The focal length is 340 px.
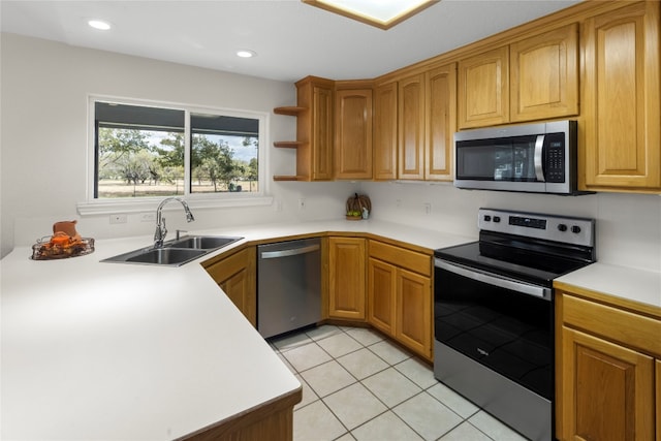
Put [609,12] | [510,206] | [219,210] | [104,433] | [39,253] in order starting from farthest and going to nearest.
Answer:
1. [219,210]
2. [510,206]
3. [39,253]
4. [609,12]
5. [104,433]

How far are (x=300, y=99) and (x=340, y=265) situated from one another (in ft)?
5.49

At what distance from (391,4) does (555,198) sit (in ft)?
5.09

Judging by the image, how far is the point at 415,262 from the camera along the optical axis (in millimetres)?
2453

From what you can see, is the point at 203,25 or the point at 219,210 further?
the point at 219,210

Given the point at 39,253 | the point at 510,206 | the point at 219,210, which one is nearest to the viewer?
the point at 39,253

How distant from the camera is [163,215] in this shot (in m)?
2.79

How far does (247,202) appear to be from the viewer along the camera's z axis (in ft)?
10.5

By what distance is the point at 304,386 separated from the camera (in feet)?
7.38

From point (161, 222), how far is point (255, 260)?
0.83m

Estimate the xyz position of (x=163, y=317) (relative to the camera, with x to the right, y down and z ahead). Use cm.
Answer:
(-58, 34, 117)

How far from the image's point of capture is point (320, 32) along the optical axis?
7.06ft

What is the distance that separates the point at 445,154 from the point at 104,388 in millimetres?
2435

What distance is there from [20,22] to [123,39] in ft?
1.78

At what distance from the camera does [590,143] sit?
1.79m

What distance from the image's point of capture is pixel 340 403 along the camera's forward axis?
2.09 meters

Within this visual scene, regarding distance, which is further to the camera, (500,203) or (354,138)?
(354,138)

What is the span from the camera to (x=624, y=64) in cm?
165

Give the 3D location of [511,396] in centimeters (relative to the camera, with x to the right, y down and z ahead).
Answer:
(99, 96, 185)

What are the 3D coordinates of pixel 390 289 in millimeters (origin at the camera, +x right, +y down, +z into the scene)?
(485, 556, 2709)

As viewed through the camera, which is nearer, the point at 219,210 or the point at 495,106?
the point at 495,106

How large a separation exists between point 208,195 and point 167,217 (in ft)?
1.30

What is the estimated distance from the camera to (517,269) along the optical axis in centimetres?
183
